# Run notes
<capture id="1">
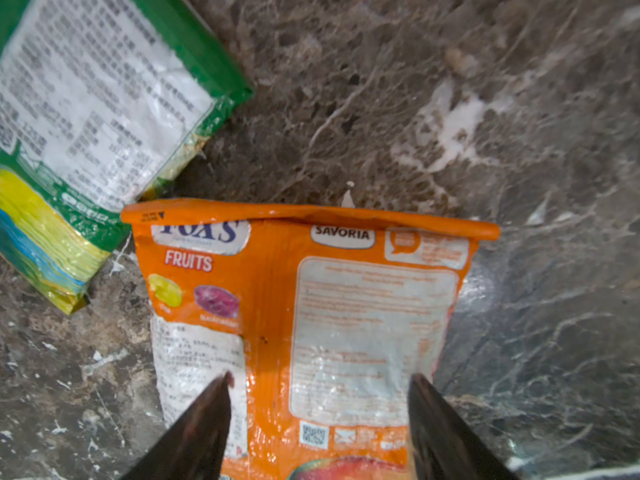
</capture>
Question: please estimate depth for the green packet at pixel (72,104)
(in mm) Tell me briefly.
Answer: Maybe 92 millimeters.

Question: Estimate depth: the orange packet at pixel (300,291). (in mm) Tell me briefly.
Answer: Maybe 93 millimeters.

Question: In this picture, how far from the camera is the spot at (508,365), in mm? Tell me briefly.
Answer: I'd say 115 millimeters.

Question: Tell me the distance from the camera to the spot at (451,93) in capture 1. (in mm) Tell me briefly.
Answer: I'd estimate 94 millimeters.

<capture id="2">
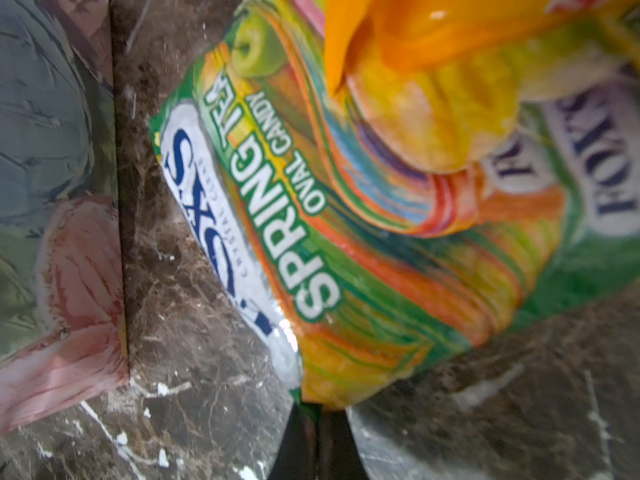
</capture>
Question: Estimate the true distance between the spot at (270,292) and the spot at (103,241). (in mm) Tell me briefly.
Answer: 122 millimeters

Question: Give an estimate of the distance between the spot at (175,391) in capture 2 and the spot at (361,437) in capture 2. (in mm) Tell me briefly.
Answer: Around 104 millimeters.

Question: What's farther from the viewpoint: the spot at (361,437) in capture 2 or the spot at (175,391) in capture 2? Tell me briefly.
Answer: The spot at (175,391) in capture 2, by depth.

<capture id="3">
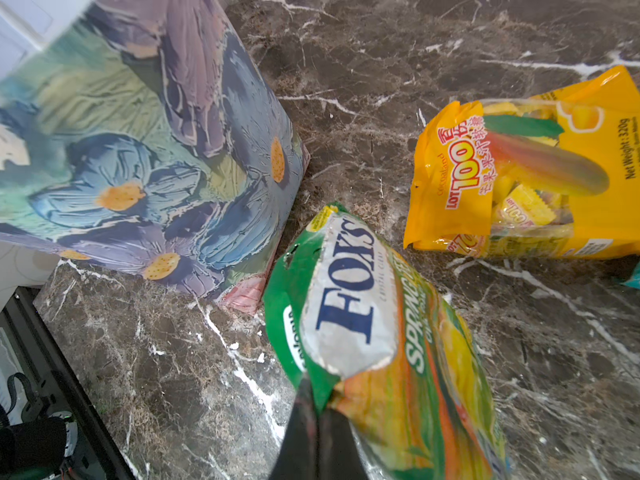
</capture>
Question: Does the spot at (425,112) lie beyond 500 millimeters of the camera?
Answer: no

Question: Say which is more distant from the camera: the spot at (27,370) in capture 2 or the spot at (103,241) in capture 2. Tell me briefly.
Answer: I'd go with the spot at (103,241) in capture 2.

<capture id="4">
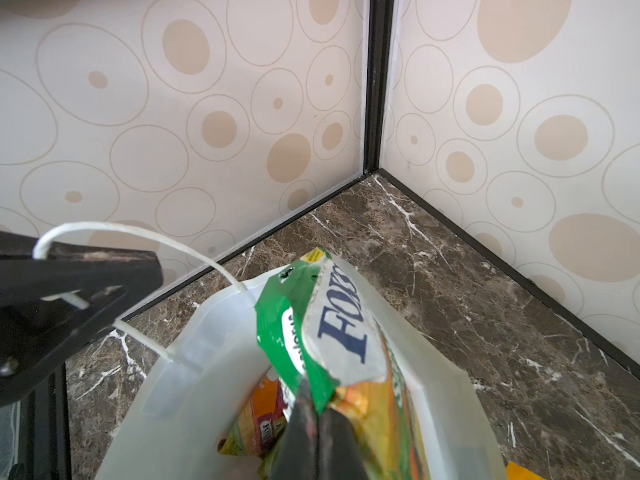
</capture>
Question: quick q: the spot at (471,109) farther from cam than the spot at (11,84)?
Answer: yes

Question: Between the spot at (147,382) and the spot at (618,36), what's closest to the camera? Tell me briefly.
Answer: The spot at (147,382) is closer to the camera.

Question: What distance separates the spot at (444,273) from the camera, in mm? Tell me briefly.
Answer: It's 488 millimeters away.

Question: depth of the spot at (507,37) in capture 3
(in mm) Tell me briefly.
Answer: 317 millimeters or so.

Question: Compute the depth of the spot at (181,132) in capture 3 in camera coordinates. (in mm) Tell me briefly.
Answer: 133 millimeters.

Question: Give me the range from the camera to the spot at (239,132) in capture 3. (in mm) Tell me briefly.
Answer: Close to 175 millimeters.

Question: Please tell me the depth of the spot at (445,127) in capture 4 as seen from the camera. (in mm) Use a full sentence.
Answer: The camera is 490 millimeters from the spot at (445,127) in capture 4.

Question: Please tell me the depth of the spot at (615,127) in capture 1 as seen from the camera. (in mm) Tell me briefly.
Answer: I'd estimate 88 millimeters.

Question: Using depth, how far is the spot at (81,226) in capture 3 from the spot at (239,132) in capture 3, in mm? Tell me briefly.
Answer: Looks like 99 millimeters.

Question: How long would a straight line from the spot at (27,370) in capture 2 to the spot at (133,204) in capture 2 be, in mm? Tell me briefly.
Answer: About 81 millimeters.

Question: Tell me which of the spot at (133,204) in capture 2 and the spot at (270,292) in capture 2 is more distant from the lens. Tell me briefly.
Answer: The spot at (133,204) in capture 2 is further.

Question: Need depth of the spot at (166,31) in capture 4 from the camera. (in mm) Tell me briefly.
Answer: About 332 millimeters from the camera.

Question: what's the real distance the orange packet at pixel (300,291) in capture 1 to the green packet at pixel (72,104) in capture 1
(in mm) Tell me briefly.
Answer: Roughly 100 millimeters.

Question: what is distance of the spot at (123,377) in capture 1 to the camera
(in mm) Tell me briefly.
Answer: 163 millimeters, roughly.

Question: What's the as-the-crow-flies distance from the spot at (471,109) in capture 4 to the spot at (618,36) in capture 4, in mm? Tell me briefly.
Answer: Estimated: 172 millimeters.

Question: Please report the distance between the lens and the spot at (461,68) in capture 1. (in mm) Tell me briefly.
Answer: About 92 millimeters from the camera.

